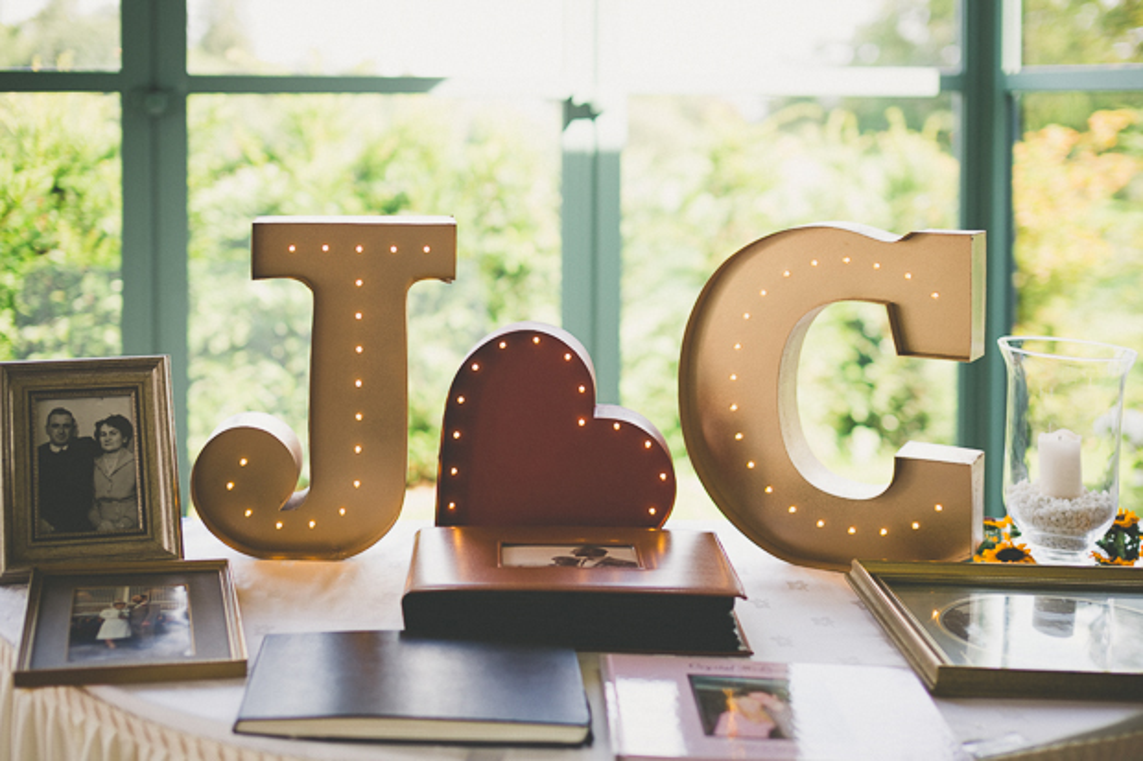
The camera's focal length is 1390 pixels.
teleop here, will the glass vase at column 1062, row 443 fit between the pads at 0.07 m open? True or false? False.
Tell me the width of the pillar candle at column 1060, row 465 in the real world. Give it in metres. 0.04
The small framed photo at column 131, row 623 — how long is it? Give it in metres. 0.21
